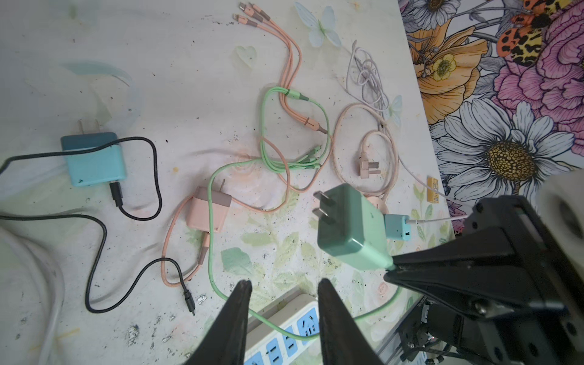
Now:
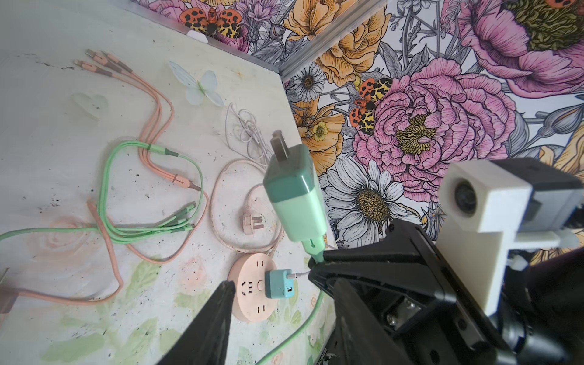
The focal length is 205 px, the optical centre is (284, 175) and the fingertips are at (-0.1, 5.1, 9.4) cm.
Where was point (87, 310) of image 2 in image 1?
[259, 216]
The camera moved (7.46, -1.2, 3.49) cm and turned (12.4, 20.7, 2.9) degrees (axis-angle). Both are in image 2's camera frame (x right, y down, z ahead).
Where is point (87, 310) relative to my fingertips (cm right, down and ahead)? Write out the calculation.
Same point in image 1: (259, 216)
Lens distortion: small
Corrected for the turn = (259, 216) rotated by (-12.4, -20.7, -2.9) degrees = (175, 278)
Parallax in x = 175 - 87 = 88 px
Pixels from centre = 175 - 284 = -109 px
Depth = (focal length * move right - pixels from centre * move ahead) / parallax = (205 * 7.46 - (-109) * 3.49) / 88 = (1529.3 - (-380.41)) / 88 = 1909.71 / 88 = 21.7 cm
Right of the camera: about -20.9 cm
Down from the camera: about 13.4 cm
Offset = (right, down, depth) - fingertips = (-20.9, 13.4, 21.7) - (-0.1, 5.1, 9.4) = (-20.8, 8.3, 12.3) cm
Is that point where the fingertips would close? no
